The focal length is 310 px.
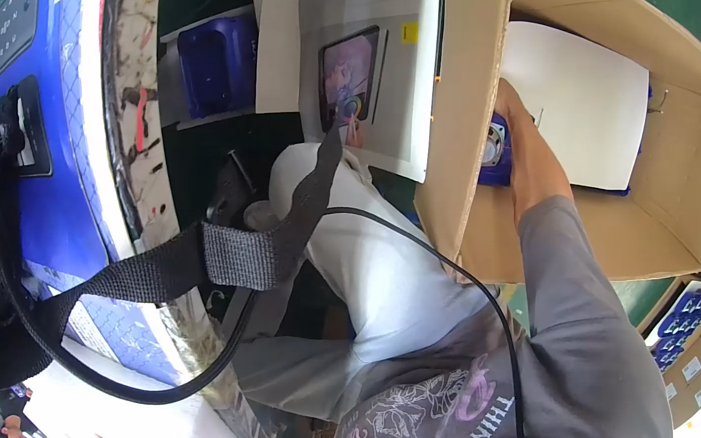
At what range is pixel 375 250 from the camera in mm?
353

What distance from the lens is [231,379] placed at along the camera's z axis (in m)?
0.14

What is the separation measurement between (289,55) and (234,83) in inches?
5.57

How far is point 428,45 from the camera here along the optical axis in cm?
38.7

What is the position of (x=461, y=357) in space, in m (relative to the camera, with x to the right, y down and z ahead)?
(0.154, 0.195, 0.379)

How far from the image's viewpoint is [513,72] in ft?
1.69

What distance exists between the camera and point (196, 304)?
0.361ft

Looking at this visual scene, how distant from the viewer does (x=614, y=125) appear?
0.54m

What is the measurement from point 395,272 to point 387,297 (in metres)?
0.04

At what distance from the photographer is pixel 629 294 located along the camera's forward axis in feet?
3.38

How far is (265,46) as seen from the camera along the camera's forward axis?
1.976 feet

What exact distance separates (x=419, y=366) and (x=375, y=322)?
9.9 cm

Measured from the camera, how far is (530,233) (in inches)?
11.24

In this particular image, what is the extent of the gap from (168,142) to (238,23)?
433mm

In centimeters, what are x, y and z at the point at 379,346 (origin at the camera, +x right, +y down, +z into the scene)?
(4.1, 18.8, 42.5)

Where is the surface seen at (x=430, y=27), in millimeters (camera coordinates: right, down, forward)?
(110, -280, 373)

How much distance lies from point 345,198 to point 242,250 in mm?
248
